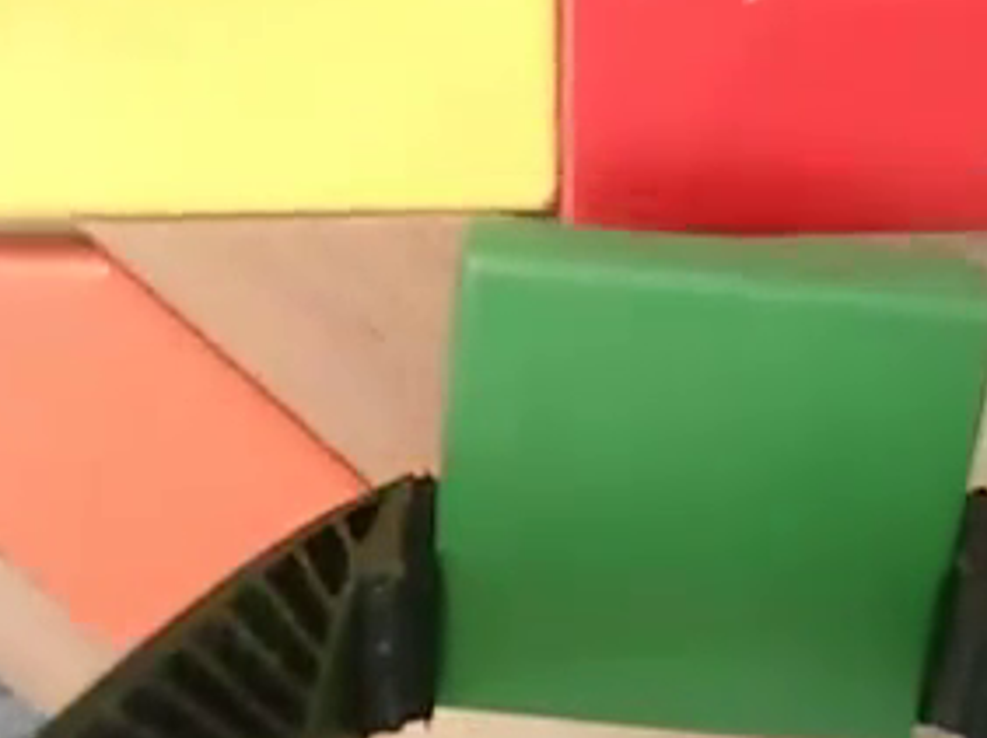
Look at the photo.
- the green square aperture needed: 35 millimeters
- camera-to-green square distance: 110 millimeters
